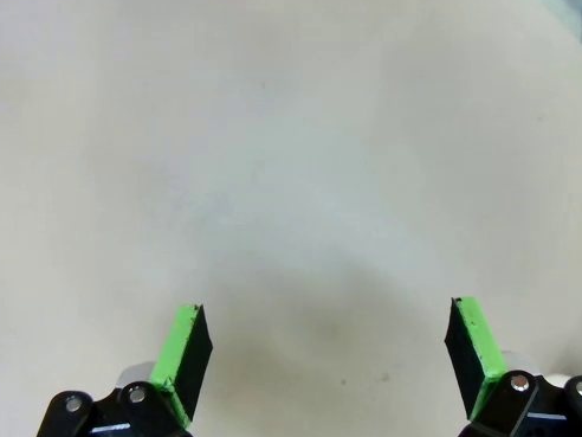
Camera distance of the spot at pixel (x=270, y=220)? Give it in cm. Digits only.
25.6

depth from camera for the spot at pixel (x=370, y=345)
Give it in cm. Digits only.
25.8

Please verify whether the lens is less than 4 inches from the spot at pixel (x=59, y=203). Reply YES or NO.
NO.

